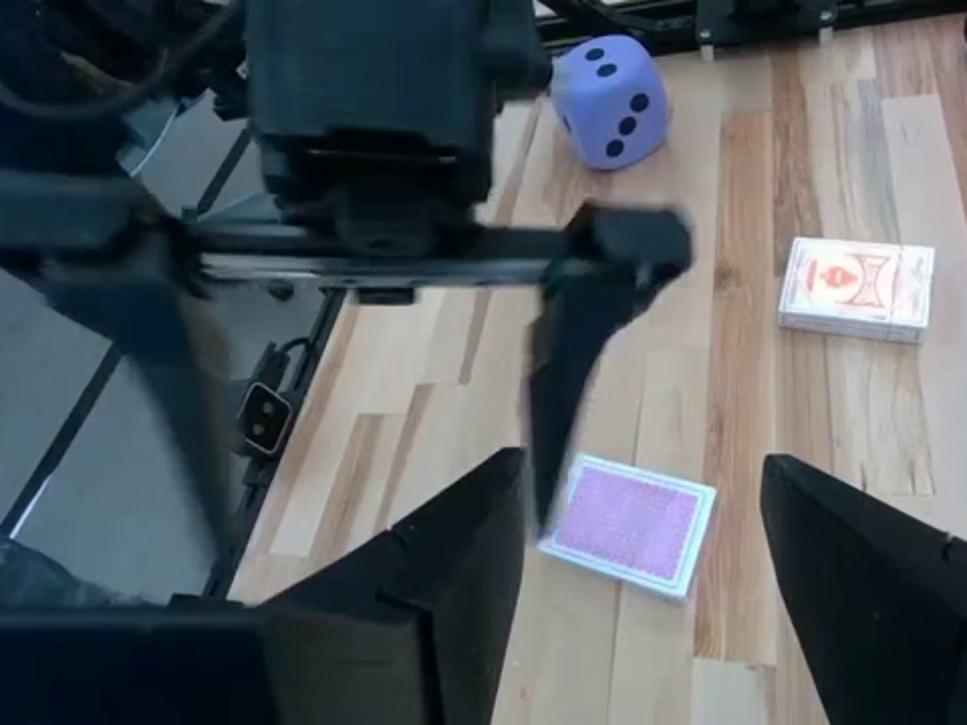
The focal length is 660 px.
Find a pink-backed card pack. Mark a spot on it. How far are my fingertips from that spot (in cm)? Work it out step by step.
Where the fingertips would meet: pixel (647, 476), depth ≈ 10.9 cm
Pink-backed card pack: pixel (631, 522), depth ≈ 38.9 cm
Ahead = object depth - fingertip depth = 38.9 - 10.9 = 28.0 cm
Right of the fingertips ≈ 1.8 cm
Down from the fingertips ≈ 7.5 cm
Straight-line distance = sqrt(ahead^2 + right^2 + down^2) = sqrt(28.0^2 + 1.8^2 + 7.5^2) = 29.0 cm
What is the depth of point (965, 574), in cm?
6.5
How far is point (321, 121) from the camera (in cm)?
12.9
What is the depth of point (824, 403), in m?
0.416
